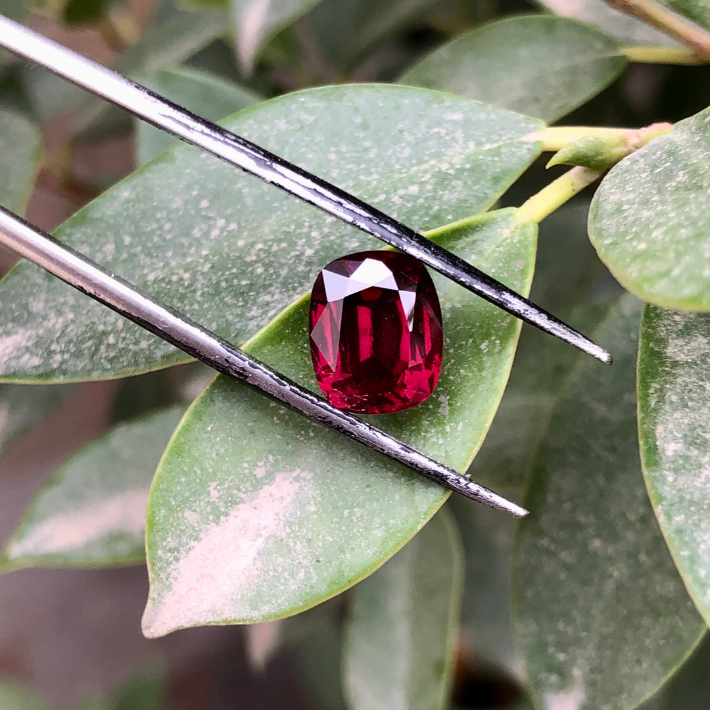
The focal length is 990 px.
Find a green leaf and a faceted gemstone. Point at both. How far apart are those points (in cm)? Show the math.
Green leaf: at (313, 476), depth ~ 6.3 cm
Faceted gemstone: at (375, 332), depth ~ 6.3 cm
Offset in the image plane ~ 1.0 cm
Depth offset = 6.3 - 6.3 = 0.0 cm
Total distance = sqrt(offset in the image plane**2 + depth offset**2) = sqrt(1.0**2 + 0.0**2) = 1.0 cm
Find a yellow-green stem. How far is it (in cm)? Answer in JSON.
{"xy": [572, 134], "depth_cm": 7.0}
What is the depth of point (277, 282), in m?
0.068
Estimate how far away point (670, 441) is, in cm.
6.1
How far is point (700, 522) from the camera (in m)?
0.059
